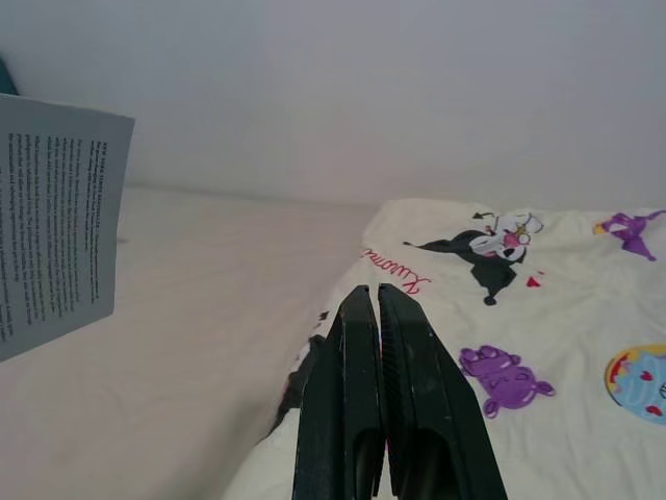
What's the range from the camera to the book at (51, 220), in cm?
~22.3 centimetres.
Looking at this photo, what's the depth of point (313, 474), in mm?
~61 millimetres.
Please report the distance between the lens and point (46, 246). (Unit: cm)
~22.6 centimetres.
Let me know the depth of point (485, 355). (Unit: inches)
~21.4 inches.
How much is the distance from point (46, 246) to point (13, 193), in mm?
~36 millimetres.
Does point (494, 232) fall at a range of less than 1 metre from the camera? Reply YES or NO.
YES.
